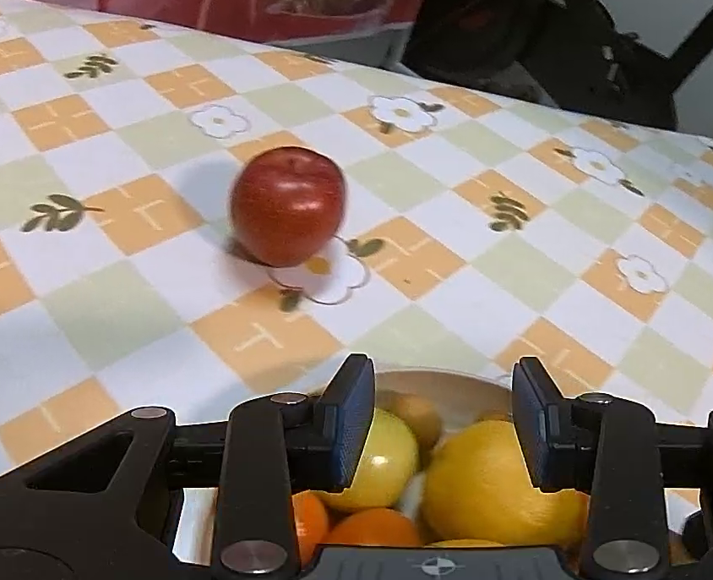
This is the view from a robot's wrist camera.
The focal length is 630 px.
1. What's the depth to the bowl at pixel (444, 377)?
Estimated at 287 millimetres.
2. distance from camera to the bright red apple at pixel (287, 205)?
About 310 millimetres from the camera.
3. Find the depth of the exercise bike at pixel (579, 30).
Depth: 1235 millimetres.
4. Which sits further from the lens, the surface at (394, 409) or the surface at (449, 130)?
The surface at (449, 130) is the farther one.
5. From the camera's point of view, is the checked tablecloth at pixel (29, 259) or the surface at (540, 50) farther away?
The surface at (540, 50) is the farther one.
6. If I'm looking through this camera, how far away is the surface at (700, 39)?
1053 millimetres or so.
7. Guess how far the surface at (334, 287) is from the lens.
350 millimetres.
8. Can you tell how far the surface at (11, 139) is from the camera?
Somewhere near 364 millimetres.
